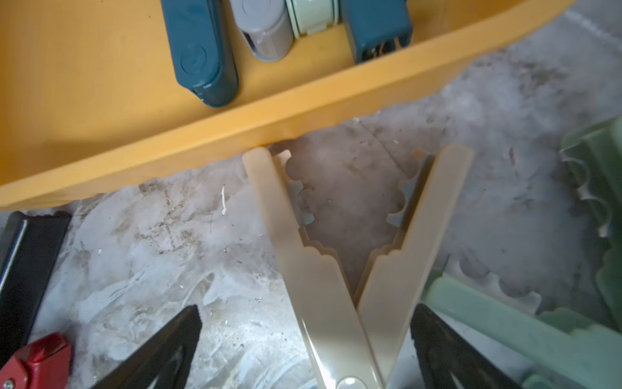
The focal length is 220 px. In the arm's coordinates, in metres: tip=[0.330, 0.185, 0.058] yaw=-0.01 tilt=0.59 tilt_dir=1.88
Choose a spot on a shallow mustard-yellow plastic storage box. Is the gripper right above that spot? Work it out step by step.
Shallow mustard-yellow plastic storage box: at (102, 124)
Where the gripper would land: (314, 304)
Offset right in the image ≈ -0.172 m
Offset up in the image ≈ 0.107 m
Image right, in the arm's axes = (cos(yaw), sin(yaw)) = (cos(-0.01), sin(-0.01)) = (1.000, -0.010)
Image up, in the arm's axes = (-sin(yaw), cos(yaw)) = (0.010, 1.000)
Move = offset right · image right + offset up · image up = -0.172 · (1.000, -0.010) + 0.107 · (0.010, 1.000) = (-0.171, 0.109) m
New position = tip + move = (0.330, 0.185) + (-0.171, 0.109) = (0.159, 0.294) m
Length of the move = √((-0.171)² + 0.109²) = 0.203 m
Lined up (within 0.02 m)? 0.203 ≥ 0.02, so no
